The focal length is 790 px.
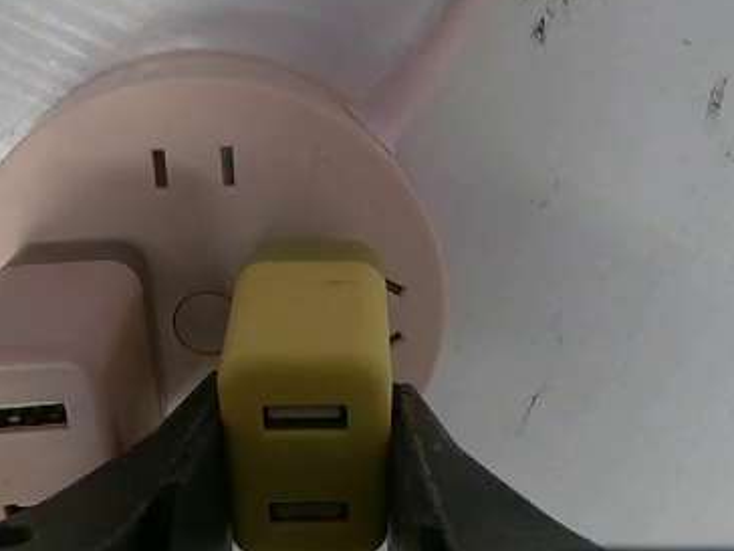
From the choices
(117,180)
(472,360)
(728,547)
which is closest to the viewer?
(117,180)

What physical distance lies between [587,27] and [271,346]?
4.12 inches

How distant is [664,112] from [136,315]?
0.126 m

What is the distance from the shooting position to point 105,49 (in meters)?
0.163

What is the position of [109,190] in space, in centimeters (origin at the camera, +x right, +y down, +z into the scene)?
(-4.8, -1.6, 14.8)

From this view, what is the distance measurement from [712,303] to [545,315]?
0.045 meters

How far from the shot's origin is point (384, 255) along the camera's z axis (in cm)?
16.0

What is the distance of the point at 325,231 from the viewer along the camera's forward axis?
155 millimetres

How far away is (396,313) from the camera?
16.6cm

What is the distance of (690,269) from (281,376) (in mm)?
127

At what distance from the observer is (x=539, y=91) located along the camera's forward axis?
0.178 meters

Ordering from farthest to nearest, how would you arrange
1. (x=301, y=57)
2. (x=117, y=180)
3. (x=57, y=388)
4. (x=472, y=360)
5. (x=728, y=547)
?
(x=728, y=547), (x=472, y=360), (x=301, y=57), (x=117, y=180), (x=57, y=388)

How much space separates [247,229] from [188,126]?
22 mm

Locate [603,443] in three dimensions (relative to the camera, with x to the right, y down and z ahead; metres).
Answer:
(0.066, 0.047, 0.219)

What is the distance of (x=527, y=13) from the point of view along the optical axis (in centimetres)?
17.1

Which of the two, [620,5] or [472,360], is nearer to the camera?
[620,5]

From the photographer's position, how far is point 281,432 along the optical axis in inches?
4.39

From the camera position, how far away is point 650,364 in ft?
0.692

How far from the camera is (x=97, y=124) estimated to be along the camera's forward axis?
14.4cm

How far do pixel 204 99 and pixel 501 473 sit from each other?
0.133 metres

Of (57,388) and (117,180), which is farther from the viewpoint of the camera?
(117,180)

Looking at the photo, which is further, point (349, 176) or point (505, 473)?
point (505, 473)

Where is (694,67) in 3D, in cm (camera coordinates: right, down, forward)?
(7.4, -4.7, 18.1)
